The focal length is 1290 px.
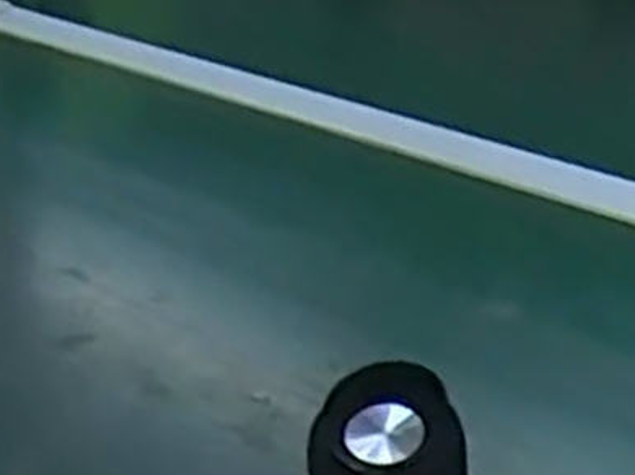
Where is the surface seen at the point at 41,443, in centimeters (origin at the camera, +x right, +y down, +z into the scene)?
(-17.6, 13.1, 80.8)

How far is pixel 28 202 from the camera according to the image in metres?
1.074

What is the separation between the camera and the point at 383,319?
0.849m

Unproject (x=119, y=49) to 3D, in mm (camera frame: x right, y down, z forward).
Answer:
(-228, -216, 1467)

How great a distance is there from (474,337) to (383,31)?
841mm

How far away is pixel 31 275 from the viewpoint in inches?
39.92

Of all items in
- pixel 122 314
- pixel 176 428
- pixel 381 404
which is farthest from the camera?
pixel 122 314

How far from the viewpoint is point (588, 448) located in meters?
0.735

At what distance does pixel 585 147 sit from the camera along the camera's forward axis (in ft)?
5.100

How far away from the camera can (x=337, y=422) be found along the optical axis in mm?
549

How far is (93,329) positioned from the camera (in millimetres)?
874

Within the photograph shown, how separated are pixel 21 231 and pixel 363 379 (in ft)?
1.865

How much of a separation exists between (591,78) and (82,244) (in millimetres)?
800

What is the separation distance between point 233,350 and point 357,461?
310 millimetres

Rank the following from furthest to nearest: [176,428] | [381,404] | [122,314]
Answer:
1. [122,314]
2. [176,428]
3. [381,404]

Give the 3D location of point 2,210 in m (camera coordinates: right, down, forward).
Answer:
(-0.266, -0.023, 1.072)

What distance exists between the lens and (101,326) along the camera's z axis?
87.1 centimetres

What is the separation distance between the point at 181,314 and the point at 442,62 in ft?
2.735

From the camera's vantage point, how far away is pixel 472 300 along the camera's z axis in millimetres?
856

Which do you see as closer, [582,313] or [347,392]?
[347,392]

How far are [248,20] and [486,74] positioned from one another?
0.388 meters

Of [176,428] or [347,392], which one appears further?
[176,428]

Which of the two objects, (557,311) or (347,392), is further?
(557,311)
